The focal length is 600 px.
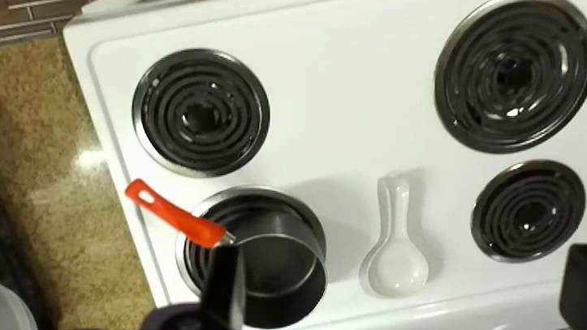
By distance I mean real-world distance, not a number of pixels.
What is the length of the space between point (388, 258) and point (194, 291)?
33.6cm

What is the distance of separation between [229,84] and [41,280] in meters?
0.477

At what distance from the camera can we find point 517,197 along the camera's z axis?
997mm

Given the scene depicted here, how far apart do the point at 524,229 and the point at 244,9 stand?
59.7 centimetres

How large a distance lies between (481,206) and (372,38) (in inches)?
13.66

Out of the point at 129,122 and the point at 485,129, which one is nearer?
the point at 129,122

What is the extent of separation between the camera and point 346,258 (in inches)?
39.96

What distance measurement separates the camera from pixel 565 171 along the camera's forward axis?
98.6 centimetres

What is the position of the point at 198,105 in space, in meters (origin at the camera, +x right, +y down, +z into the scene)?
(-0.138, -0.085, 0.877)

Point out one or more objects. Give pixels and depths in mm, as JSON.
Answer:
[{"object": "saucepan", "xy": [275, 267], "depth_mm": 927}, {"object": "white stove", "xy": [341, 80], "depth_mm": 895}]

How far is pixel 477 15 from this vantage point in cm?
87.6

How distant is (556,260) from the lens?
1067 millimetres

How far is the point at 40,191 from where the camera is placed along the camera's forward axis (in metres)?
0.941

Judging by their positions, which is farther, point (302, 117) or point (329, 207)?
point (329, 207)

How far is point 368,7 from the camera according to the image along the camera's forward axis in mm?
859

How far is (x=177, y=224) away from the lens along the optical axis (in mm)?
824

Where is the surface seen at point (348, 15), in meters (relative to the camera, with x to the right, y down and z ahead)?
(0.078, -0.211, 0.860)

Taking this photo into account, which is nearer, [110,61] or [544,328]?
[110,61]
